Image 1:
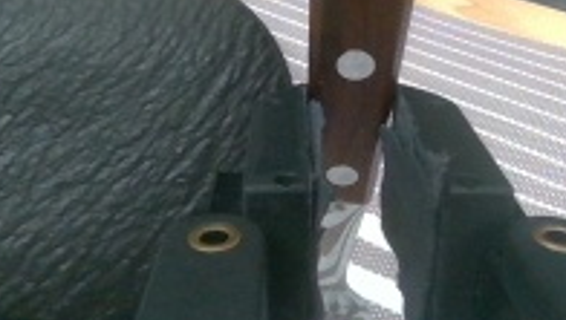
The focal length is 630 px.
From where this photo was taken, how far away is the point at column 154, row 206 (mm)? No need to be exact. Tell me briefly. About 232 mm from the camera.
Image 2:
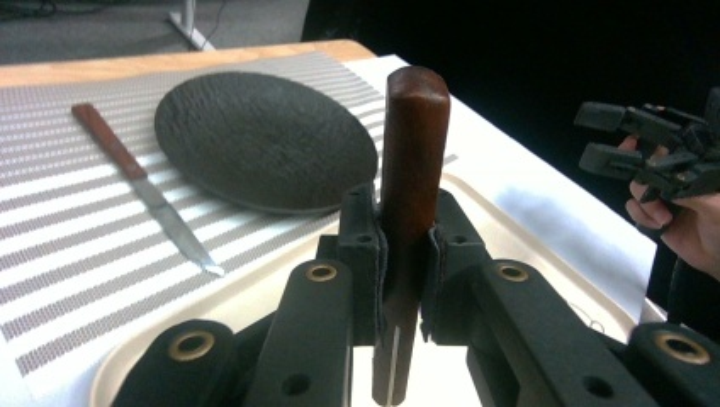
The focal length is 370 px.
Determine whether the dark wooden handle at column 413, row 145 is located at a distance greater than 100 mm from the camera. nope
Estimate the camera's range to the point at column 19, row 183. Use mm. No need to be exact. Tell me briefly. 255 mm or so.
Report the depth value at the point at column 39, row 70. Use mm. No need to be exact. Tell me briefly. Somewhere near 368 mm.
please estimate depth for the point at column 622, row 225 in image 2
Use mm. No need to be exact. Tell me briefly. 514 mm.
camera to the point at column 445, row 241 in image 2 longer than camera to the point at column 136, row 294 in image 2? nope
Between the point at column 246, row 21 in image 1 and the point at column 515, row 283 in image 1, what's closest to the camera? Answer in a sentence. The point at column 515, row 283 in image 1 is in front.
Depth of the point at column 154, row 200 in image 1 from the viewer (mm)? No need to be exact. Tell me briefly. About 234 mm from the camera.
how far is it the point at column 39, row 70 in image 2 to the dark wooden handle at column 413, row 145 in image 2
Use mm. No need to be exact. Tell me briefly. Approximately 460 mm.
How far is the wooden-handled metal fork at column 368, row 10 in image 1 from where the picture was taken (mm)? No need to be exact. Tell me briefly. Somewhere near 81 mm.
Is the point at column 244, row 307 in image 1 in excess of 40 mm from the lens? yep
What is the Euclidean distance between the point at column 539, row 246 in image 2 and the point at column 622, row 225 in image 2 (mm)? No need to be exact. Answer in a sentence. That's roughly 213 mm.
